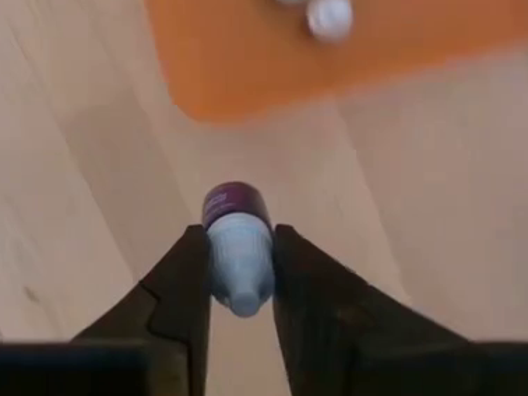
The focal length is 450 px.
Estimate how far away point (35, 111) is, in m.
0.25
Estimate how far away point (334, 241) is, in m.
0.25
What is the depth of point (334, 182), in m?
0.25
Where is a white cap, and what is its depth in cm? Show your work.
Location: (238, 231)
Edge pixels: (239, 213), (243, 316)
Apparent span = √((243 − 239)² + (316 − 213)²) = 103 px
Real span ≈ 2.3 cm
Depth = focal length × real span ÷ apparent span = 450 × 2.3 ÷ 103 = 10.0 cm
